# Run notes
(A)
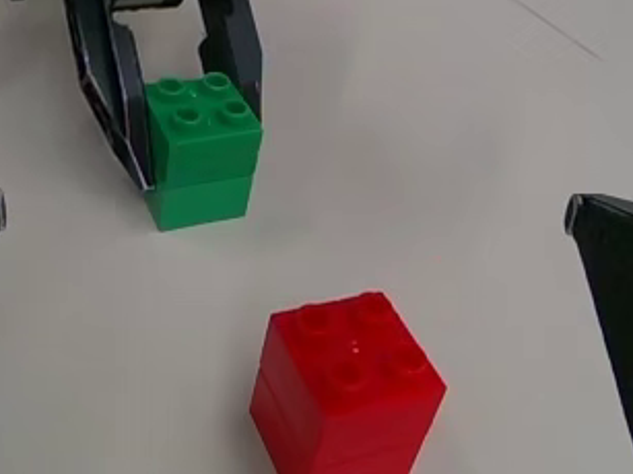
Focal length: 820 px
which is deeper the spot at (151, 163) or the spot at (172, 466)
The spot at (151, 163)
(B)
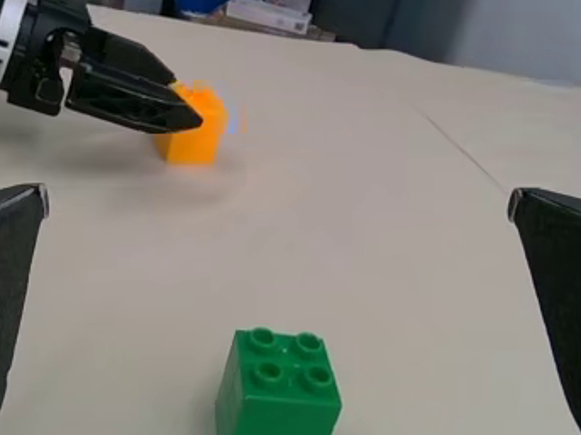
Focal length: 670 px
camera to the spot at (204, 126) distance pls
39.0 centimetres
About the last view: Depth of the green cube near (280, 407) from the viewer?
20.7 centimetres
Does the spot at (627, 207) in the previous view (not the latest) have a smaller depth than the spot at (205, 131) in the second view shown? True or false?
True
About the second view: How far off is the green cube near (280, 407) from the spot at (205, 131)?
22.3 centimetres
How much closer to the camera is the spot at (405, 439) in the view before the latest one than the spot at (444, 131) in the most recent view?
40.2 centimetres
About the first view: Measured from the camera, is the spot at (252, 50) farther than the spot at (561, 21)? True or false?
False
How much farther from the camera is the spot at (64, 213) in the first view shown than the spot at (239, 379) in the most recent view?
5.1 centimetres
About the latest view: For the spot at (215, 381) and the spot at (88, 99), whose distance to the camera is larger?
The spot at (88, 99)
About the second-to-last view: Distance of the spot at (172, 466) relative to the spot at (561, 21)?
34.0 centimetres
